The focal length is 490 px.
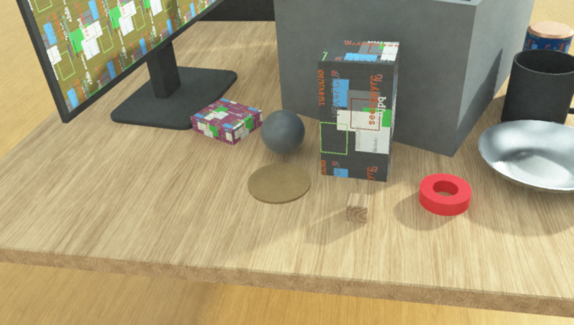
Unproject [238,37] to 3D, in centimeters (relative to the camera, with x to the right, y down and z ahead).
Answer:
(-11.3, -29.3, 115.1)

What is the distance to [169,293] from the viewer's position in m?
1.430

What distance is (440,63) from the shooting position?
2.117ft

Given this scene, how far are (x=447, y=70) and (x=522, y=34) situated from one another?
356 millimetres

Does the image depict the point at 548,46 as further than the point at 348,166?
Yes

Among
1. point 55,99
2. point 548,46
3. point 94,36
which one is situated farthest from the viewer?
point 548,46

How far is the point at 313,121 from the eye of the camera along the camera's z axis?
0.818 m

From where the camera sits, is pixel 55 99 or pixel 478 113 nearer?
pixel 55 99

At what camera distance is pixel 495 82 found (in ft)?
2.680

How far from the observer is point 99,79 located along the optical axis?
698mm

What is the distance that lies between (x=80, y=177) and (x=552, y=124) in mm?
692

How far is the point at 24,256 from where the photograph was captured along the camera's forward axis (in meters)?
0.620

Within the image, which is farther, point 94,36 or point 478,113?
point 478,113

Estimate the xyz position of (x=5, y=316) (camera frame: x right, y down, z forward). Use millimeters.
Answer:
(-801, 439, 1400)

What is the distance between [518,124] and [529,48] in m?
0.141

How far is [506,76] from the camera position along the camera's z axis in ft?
2.918

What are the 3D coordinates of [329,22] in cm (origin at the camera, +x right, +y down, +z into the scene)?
(6.1, -20.2, 71.1)

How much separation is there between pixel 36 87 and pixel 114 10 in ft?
7.331

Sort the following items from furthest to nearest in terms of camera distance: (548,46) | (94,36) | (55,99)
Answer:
(548,46) → (94,36) → (55,99)

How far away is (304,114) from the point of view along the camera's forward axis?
2.730 feet

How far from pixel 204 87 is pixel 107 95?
19.4 cm

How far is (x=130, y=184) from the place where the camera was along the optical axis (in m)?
0.707

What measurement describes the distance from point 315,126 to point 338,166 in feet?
0.464
